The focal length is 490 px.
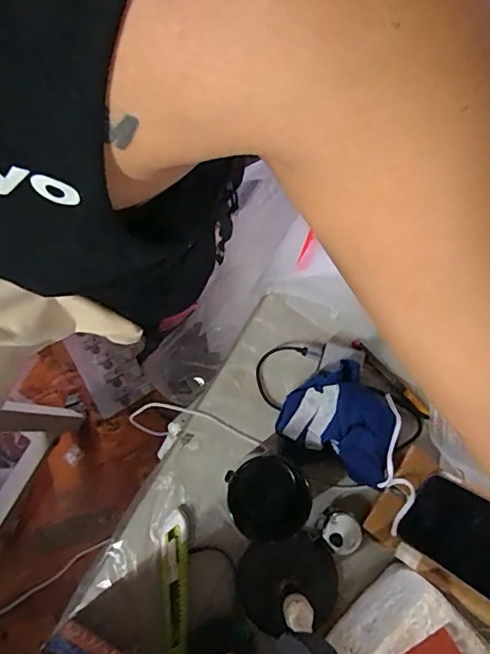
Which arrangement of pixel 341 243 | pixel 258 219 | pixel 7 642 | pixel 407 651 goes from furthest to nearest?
pixel 7 642, pixel 258 219, pixel 407 651, pixel 341 243

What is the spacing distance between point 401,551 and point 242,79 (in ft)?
1.619

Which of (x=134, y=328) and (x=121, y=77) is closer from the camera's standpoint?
(x=121, y=77)

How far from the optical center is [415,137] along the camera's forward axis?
153 mm

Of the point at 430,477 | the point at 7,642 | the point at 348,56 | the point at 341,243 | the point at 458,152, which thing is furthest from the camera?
the point at 7,642

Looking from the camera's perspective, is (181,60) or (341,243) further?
(341,243)

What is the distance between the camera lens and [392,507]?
1.690 feet

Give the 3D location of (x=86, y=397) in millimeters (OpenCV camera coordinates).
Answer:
(-440, 197, 1356)

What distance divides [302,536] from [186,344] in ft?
1.537

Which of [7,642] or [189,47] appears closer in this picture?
[189,47]

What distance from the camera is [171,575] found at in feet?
1.733

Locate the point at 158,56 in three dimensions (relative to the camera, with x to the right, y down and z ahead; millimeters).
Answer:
(-28, -87, 157)

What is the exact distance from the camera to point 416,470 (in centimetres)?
52.3

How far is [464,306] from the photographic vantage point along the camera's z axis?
7.37 inches

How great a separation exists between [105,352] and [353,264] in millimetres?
1279

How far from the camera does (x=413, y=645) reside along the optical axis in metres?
0.426

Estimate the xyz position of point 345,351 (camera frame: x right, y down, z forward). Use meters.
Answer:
(0.120, 0.029, 0.580)

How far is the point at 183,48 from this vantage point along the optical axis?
152 mm

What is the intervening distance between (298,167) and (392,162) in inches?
1.46

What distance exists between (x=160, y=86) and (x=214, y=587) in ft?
1.773

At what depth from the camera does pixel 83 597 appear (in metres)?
0.531

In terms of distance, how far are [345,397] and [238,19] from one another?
0.430 meters

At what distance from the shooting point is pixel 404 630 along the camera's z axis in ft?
1.409
